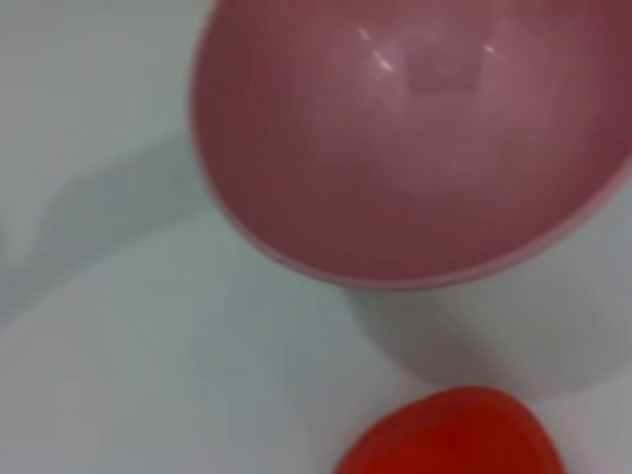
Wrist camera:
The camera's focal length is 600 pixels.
(1) Camera-to-surface at [227, 242] range? A rough figure will do.
Solution: Estimated at 11 inches.
